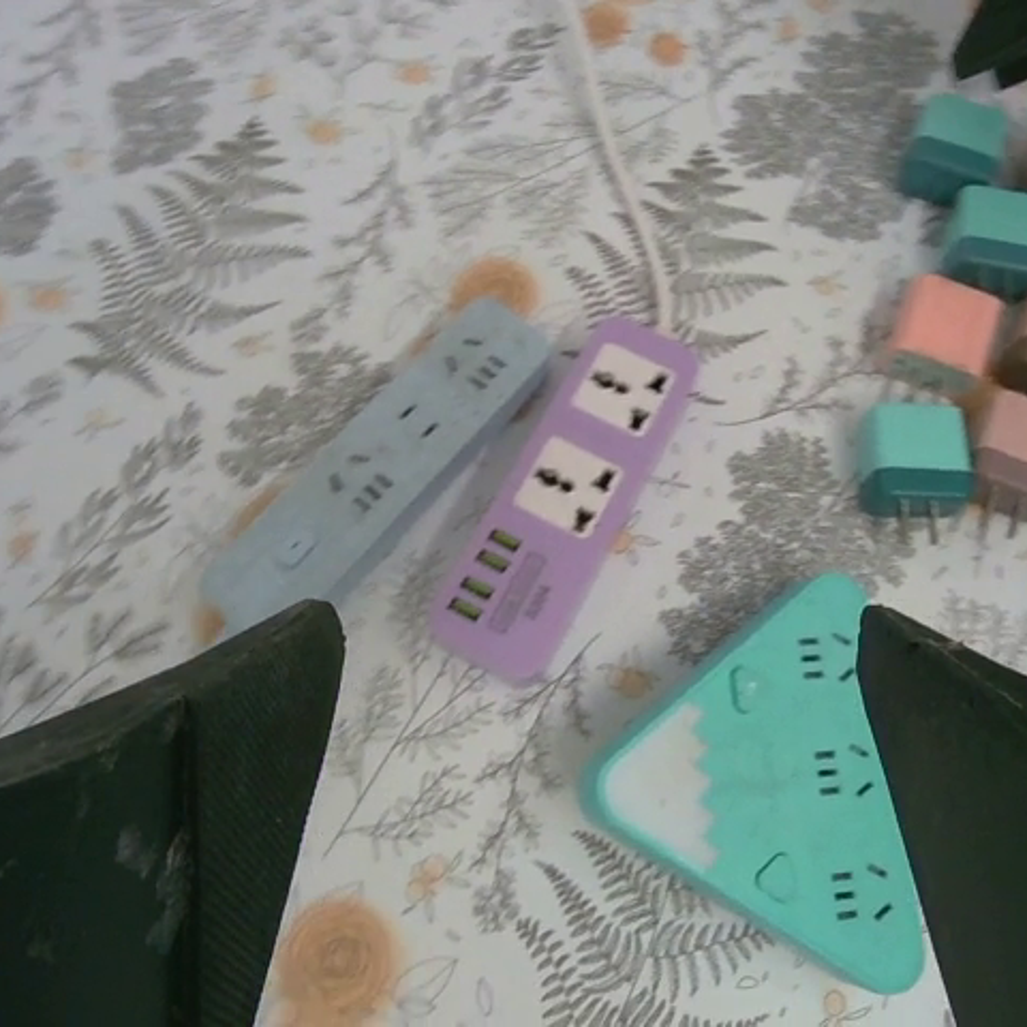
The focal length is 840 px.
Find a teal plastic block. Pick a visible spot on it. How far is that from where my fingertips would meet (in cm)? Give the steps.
Where the fingertips would meet: pixel (596, 621), depth: about 14.9 cm
Teal plastic block: pixel (912, 443), depth: about 35.5 cm
Forward = object depth - fingertip depth = 35.5 - 14.9 = 20.6 cm
Right of the fingertips: about 13.6 cm
Down from the fingertips: about -4.9 cm
Total distance = sqrt(forward^2 + right^2 + down^2) = sqrt(20.6^2 + 13.6^2 + (-4.9)^2) = 25.2 cm
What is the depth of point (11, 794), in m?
0.07
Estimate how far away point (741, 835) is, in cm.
29.2
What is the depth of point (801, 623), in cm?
32.2
